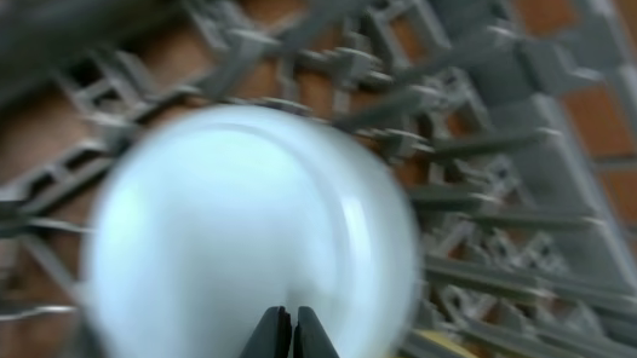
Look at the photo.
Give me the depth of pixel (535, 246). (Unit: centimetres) 30.1
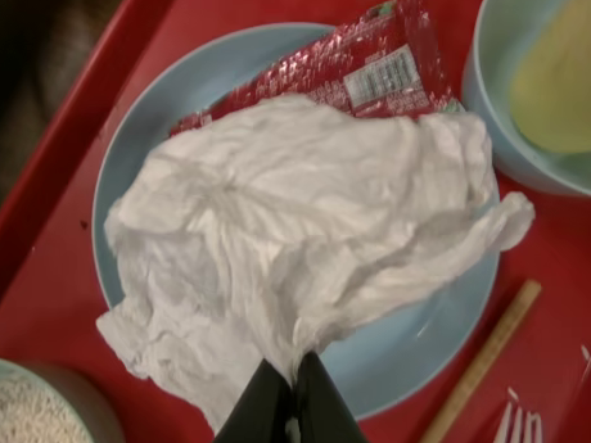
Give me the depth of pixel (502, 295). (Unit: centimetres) 20.3
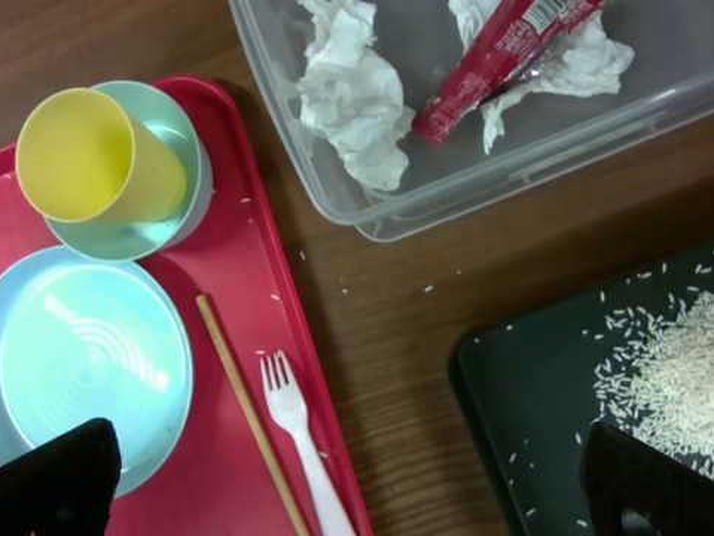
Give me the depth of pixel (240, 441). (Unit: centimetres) 33.7
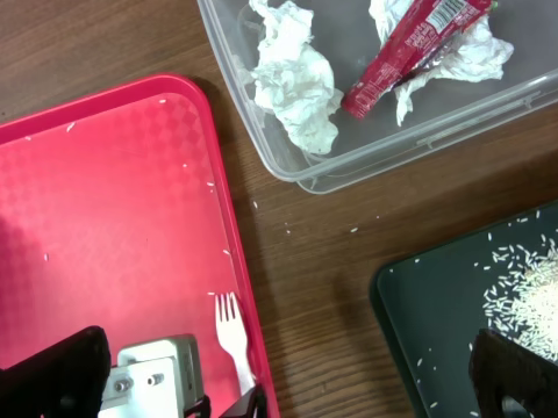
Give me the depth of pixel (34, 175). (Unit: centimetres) 38.4
